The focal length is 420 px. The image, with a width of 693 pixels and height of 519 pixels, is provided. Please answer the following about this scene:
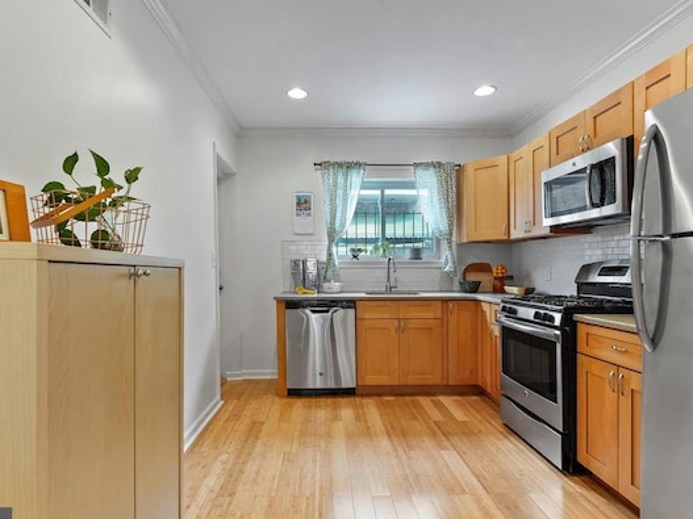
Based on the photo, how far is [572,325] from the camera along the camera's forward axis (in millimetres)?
2345

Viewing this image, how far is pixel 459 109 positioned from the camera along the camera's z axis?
392 cm

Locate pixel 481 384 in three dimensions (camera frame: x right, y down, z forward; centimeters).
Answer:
(120, 111, 371)

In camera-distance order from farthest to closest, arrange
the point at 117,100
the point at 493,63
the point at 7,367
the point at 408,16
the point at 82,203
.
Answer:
the point at 493,63 → the point at 408,16 → the point at 117,100 → the point at 82,203 → the point at 7,367

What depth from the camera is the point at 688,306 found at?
1334 mm

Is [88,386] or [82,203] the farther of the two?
[82,203]

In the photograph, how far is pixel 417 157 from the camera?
447 centimetres

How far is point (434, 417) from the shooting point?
10.7 ft

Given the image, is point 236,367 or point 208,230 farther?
point 236,367

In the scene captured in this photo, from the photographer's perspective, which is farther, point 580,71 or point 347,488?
point 580,71

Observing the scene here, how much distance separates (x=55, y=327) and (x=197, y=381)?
8.05 feet

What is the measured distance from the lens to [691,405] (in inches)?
53.0

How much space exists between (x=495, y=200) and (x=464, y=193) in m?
0.35

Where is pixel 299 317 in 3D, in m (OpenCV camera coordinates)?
(-0.43, 0.53, 3.78)

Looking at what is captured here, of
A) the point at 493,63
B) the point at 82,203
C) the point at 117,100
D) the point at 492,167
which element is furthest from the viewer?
the point at 492,167

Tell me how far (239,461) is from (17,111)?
2.10 meters

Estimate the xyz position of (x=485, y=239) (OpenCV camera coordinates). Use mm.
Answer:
(1348, -191, 4042)

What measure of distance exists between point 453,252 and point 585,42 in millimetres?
2149

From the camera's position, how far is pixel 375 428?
9.84ft

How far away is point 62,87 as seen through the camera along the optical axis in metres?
1.47

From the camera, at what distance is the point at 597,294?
304cm

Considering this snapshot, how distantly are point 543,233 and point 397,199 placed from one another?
1.68 m

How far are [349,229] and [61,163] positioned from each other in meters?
3.24
